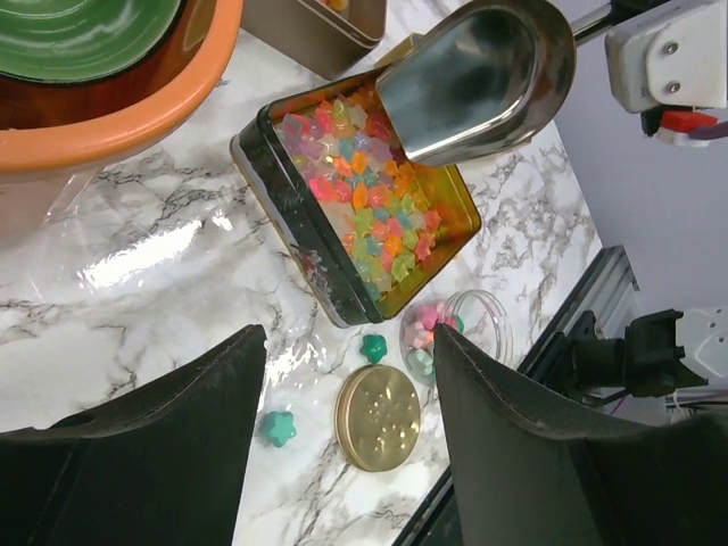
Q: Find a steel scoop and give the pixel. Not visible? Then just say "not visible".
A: (478, 74)
